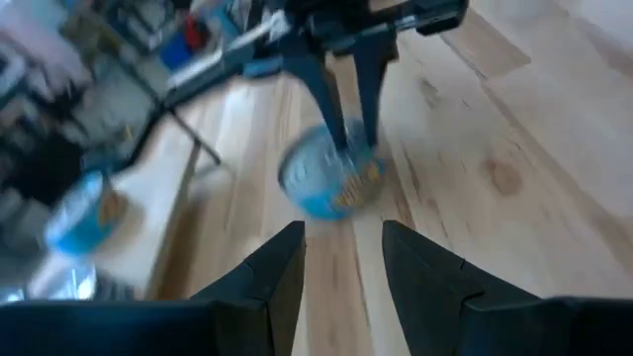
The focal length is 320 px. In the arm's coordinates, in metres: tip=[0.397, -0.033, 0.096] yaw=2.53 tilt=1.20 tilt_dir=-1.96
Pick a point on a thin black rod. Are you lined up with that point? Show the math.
Thin black rod: at (208, 149)
Going straight down, the gripper lands at: (431, 337)
Offset right in the image ≈ -0.203 m
Offset up in the image ≈ 0.240 m
Image right, in the arm's axes = (cos(yaw), sin(yaw)) = (cos(2.53), sin(2.53)) = (-0.819, 0.574)
Image up, in the arm's axes = (-sin(yaw), cos(yaw)) = (-0.574, -0.819)
Move = offset right × image right + offset up × image up = -0.203 × (-0.819, 0.574) + 0.240 × (-0.574, -0.819) = (0.028, -0.313) m
New position = tip + move = (0.397, -0.033) + (0.028, -0.313) = (0.425, -0.346) m
Length of the move = √(0.028² + (-0.313)²) = 0.314 m
Lined up (within 0.02 m)? 0.314 ≥ 0.02, so no
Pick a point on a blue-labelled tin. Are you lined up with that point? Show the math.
Blue-labelled tin: at (331, 180)
Going straight down, the gripper lands at: (431, 337)
Offset right in the image ≈ -0.038 m
Offset up in the image ≈ 0.105 m
Image right, in the arm's axes = (cos(yaw), sin(yaw)) = (cos(2.53), sin(2.53)) = (-0.819, 0.574)
Image up, in the arm's axes = (-sin(yaw), cos(yaw)) = (-0.574, -0.819)
Move = offset right × image right + offset up × image up = -0.038 × (-0.819, 0.574) + 0.105 × (-0.574, -0.819) = (-0.029, -0.108) m
New position = tip + move = (0.397, -0.033) + (-0.029, -0.108) = (0.368, -0.141) m
Length of the move = √((-0.029)² + (-0.108)²) = 0.112 m
Lined up (within 0.02 m)? 0.112 ≥ 0.02, so no
